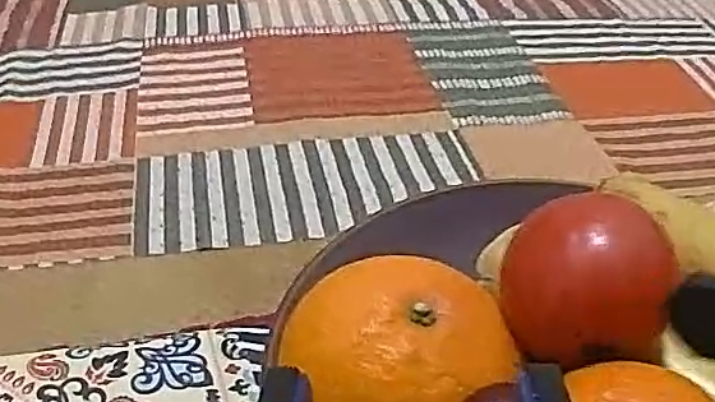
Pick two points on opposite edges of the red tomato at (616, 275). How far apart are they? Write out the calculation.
True size ≈ 5.0 cm
Endpoints: (498, 289), (680, 268)
Apparent size = √((680 − 498)² + (289 − 268)²) = 183 px
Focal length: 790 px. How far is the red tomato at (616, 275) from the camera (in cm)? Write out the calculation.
Depth = focal length × true size ÷ apparent size = 790 × 5.0 ÷ 183 = 21.6 cm
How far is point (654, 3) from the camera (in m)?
1.03
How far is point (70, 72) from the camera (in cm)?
76.2
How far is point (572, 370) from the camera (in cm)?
19.4
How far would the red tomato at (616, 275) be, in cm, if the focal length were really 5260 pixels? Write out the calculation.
Depth = focal length × true size ÷ apparent size = 5260 × 5.0 ÷ 183 = 143.7 cm
